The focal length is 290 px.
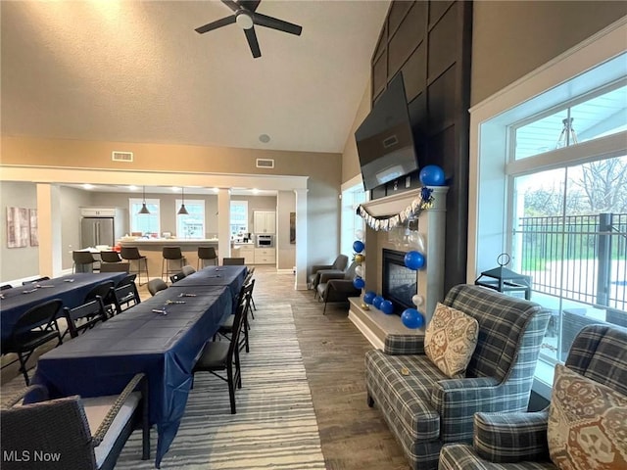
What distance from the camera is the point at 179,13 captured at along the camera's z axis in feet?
13.5

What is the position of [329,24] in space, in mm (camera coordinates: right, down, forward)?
(239, -3110, 4266)

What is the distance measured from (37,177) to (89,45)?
3199 mm

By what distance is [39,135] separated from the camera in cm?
588

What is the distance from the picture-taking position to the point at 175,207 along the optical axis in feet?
34.0

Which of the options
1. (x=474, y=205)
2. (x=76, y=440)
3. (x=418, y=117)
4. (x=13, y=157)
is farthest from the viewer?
(x=13, y=157)

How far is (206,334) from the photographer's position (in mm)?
2484

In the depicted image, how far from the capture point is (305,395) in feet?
8.31

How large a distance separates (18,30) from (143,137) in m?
2.22

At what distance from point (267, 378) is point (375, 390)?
117cm

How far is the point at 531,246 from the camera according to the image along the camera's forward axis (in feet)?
7.39

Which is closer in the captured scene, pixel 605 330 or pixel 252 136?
pixel 605 330

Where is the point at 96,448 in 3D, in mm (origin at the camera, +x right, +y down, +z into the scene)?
(-1007, 994, 1338)

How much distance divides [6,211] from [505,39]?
31.6 ft

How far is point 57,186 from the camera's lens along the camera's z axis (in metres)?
6.27

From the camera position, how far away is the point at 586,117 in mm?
1832

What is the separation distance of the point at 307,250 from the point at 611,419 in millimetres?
6052

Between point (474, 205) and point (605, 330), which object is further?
point (474, 205)

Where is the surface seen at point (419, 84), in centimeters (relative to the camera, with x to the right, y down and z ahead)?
(121, -171, 327)

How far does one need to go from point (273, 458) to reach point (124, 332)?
1.33 meters

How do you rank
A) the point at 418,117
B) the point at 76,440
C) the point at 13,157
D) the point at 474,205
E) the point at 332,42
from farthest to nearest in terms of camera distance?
the point at 13,157 → the point at 332,42 → the point at 418,117 → the point at 474,205 → the point at 76,440

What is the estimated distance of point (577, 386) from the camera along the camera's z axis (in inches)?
47.1

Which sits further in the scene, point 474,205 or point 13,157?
point 13,157
